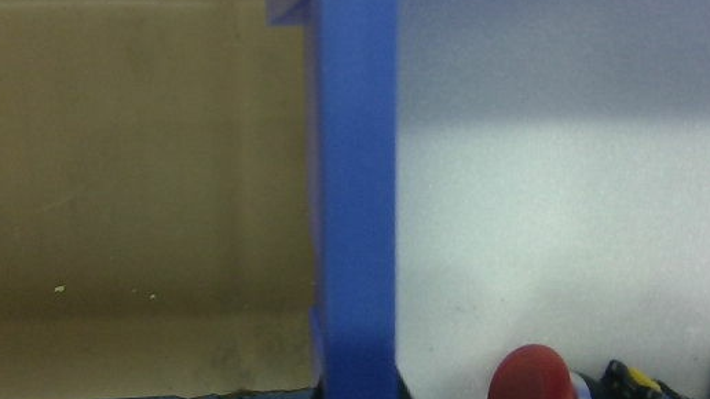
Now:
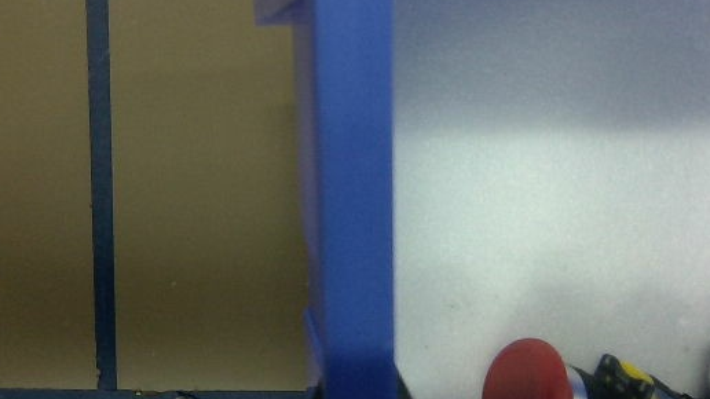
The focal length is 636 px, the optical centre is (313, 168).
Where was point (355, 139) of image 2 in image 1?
moved
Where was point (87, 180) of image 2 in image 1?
out of view
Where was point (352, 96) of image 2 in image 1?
moved
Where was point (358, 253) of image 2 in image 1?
moved
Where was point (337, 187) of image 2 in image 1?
moved
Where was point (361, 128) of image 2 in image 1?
moved
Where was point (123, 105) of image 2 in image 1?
out of view
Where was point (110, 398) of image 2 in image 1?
out of view
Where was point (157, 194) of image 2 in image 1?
out of view
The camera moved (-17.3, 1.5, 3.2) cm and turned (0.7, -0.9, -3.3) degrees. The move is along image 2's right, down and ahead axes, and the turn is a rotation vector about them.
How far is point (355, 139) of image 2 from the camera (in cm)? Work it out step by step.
In image 1: it moved, so can't triangulate
Depth ≈ 7.7 cm
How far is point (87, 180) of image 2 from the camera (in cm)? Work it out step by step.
In image 1: out of view, so can't triangulate
Depth ≈ 31.3 cm
